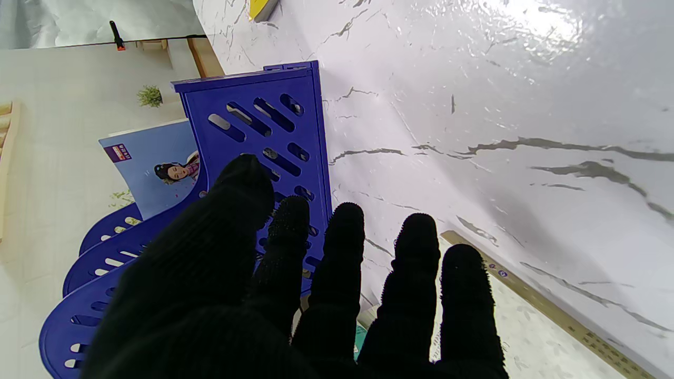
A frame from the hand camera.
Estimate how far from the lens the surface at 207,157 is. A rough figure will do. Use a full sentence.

The z-distance from the camera to the surface at 207,157 is 26 cm.

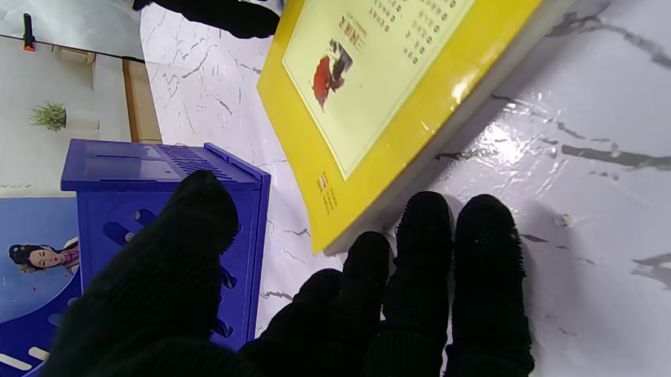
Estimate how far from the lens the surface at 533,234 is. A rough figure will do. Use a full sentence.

The z-distance from the camera to the surface at 533,234 is 10 cm.

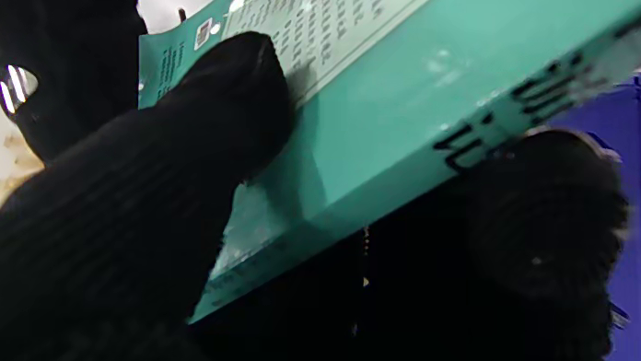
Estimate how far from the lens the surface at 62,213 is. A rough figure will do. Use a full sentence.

The z-distance from the camera to the surface at 62,213 is 6 cm.

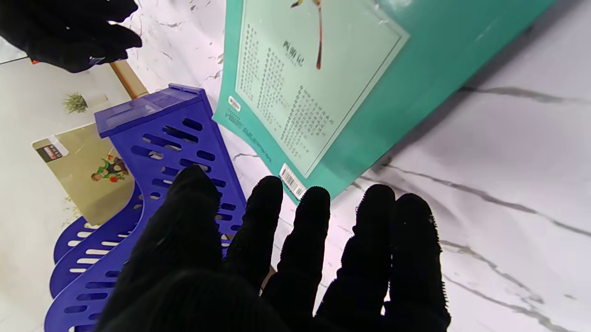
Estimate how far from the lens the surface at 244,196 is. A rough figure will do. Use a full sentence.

The z-distance from the camera to the surface at 244,196 is 40 cm.

